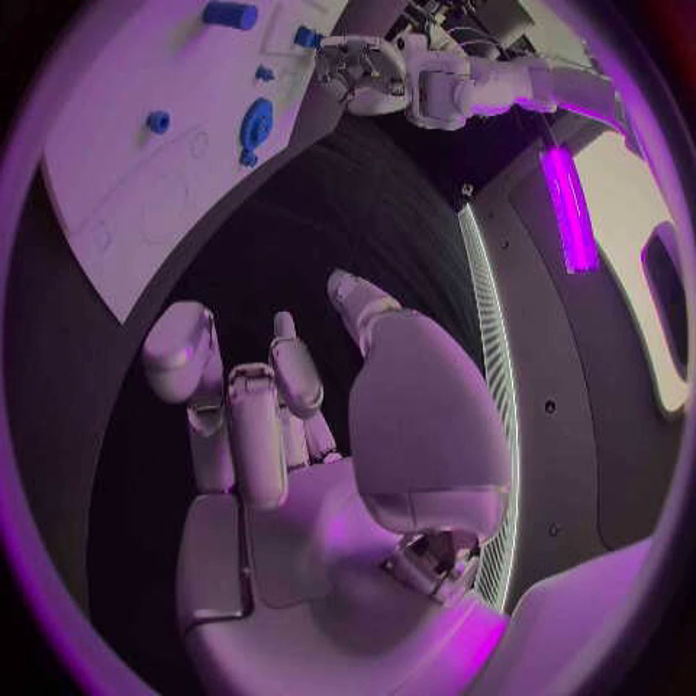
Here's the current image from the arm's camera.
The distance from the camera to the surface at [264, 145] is 9.4 inches.
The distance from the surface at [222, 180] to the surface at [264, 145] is 4.0 inches.
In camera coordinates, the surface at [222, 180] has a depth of 7.7 inches.
